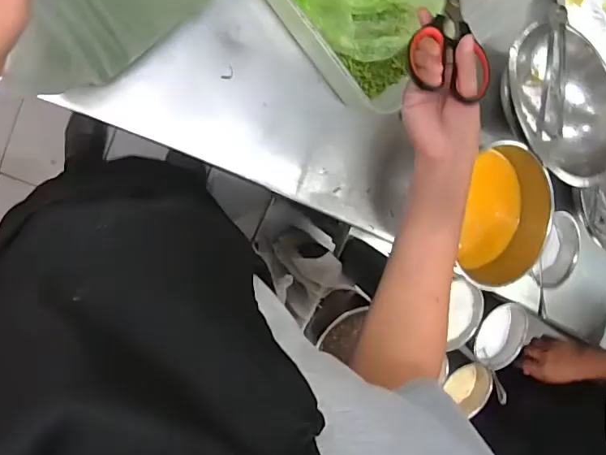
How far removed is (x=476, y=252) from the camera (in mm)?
770

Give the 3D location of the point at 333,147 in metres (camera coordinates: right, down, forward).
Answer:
(0.044, -0.109, 0.688)

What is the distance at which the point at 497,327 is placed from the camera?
2.759ft

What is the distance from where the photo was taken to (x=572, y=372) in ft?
2.862

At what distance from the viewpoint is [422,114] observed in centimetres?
48.3

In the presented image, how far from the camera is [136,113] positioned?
599 mm

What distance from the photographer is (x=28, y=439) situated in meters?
0.164

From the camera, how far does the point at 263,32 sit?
634 millimetres

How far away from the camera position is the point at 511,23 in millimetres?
718

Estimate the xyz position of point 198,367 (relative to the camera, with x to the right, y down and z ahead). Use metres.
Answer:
(-0.051, 0.070, 0.241)

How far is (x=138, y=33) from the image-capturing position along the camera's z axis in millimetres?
488

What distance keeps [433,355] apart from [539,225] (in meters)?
0.357

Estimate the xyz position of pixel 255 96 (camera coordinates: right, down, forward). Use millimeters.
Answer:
(-59, -175, 650)
